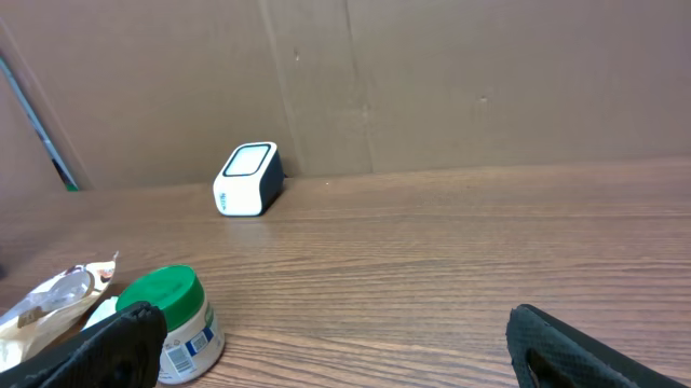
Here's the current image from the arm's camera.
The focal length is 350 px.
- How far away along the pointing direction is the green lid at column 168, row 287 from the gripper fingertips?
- Close to 16.4 cm.
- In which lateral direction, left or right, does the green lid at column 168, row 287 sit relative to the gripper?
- It's left for the green lid at column 168, row 287.
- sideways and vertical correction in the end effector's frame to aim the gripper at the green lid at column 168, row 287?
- It's 14.9 cm to the left and 12.6 cm down.
